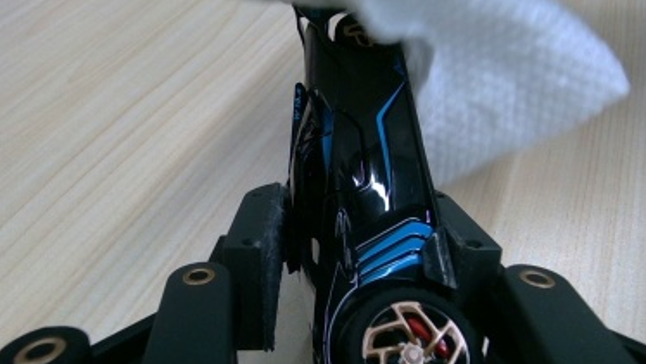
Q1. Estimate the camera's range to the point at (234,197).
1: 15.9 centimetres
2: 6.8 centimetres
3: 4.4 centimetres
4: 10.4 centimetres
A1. 1

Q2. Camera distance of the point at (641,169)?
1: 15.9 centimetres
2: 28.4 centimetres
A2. 1

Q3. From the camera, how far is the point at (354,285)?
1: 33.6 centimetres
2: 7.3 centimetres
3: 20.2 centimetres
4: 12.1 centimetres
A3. 2

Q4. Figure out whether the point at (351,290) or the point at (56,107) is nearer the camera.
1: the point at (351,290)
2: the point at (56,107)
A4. 1

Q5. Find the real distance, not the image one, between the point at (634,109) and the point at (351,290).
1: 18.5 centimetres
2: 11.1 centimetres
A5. 1

